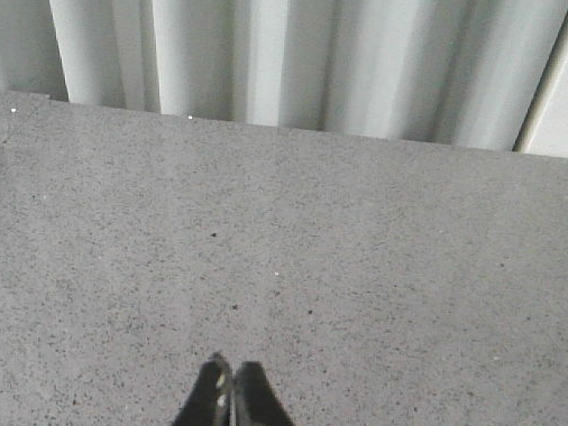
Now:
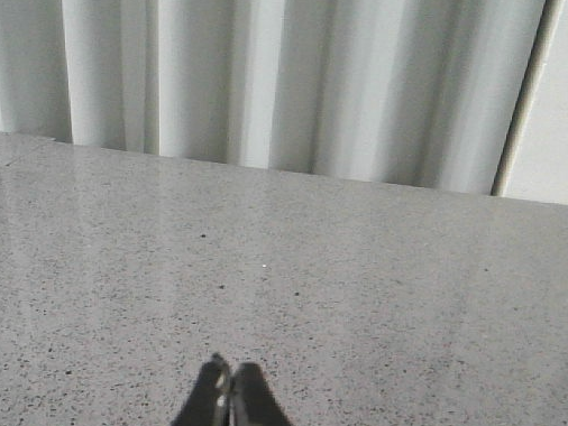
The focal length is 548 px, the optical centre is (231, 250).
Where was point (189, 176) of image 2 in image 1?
[194, 144]
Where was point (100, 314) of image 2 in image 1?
[118, 352]
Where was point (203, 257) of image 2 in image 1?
[215, 265]
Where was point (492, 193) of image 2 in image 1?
[515, 147]
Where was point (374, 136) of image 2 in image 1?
[392, 90]
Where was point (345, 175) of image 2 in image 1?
[360, 131]
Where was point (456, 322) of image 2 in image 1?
[468, 340]
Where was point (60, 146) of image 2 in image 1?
[56, 107]
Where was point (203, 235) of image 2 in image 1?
[214, 235]
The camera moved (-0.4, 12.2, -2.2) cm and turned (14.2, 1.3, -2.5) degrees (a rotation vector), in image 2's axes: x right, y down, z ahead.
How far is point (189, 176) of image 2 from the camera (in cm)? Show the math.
Same point in image 1: (194, 144)
Lens distortion: small
Corrected for the turn = (194, 144) rotated by (-14.2, -1.3, 2.5) degrees = (184, 279)
Shift in y = 279 - 176 = 103 px
Pixels from centre = 279 - 250 = 29 px
Depth = (focal length * move down - pixels from centre * move ahead) / shift = (548 * 12.2 - 29 * (-2.2)) / 103 = (6685.6 - (-63.8)) / 103 = 6749.4 / 103 = 65.5 cm
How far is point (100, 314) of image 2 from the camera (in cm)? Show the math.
Same point in image 1: (118, 352)
Lens distortion: small
Corrected for the turn = (118, 352) rotated by (-14.2, -1.3, 2.5) degrees = (87, 498)
Shift in y = 498 - 314 = 184 px
Pixels from centre = 498 - 250 = 248 px
Depth = (focal length * move down - pixels from centre * move ahead) / shift = (548 * 12.2 - 248 * (-2.2)) / 184 = (6685.6 - (-545.6)) / 184 = 7231.2 / 184 = 39.3 cm
